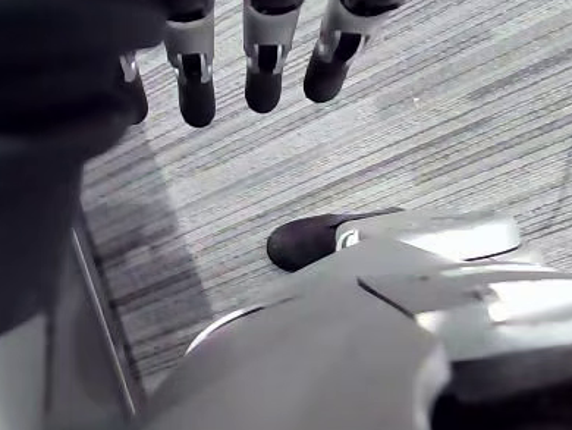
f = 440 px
**What distance separates the spot at pixel (x=377, y=143) from the camera?**
63.7 centimetres

**Estimate the distance from the camera to the spot at pixel (x=60, y=322).**
35.9 centimetres

**I want to know how far the spot at pixel (x=119, y=126) is from the camera.**
6.1 centimetres

**Checking: how far is the spot at pixel (x=291, y=191) from my camera right now?**
65.3 centimetres

**I'm trying to tell which is farther from the camera, the spot at pixel (x=349, y=333) or the spot at pixel (x=533, y=162).**
the spot at pixel (x=533, y=162)

**Is the spot at pixel (x=445, y=137) out past 29 centimetres from the camera?**
yes

**What distance separates the spot at pixel (x=291, y=191) from the spot at pixel (x=533, y=162)?**
30.5 centimetres

